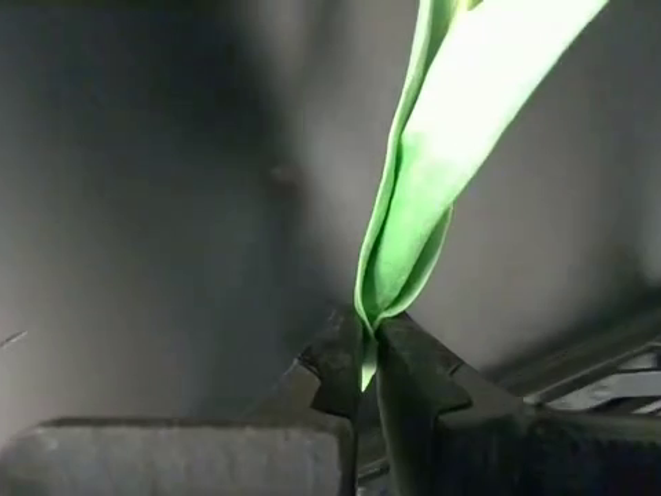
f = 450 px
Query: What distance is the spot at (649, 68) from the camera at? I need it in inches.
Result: 6.1 inches.
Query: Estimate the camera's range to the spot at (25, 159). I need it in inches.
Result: 4.6 inches.
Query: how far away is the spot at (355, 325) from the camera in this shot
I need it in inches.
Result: 3.6 inches.
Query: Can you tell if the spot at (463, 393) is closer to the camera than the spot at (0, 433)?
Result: Yes.
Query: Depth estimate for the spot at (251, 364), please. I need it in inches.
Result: 7.0 inches.
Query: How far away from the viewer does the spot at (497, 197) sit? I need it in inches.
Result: 6.6 inches.
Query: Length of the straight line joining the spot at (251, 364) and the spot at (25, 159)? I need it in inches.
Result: 4.1 inches.
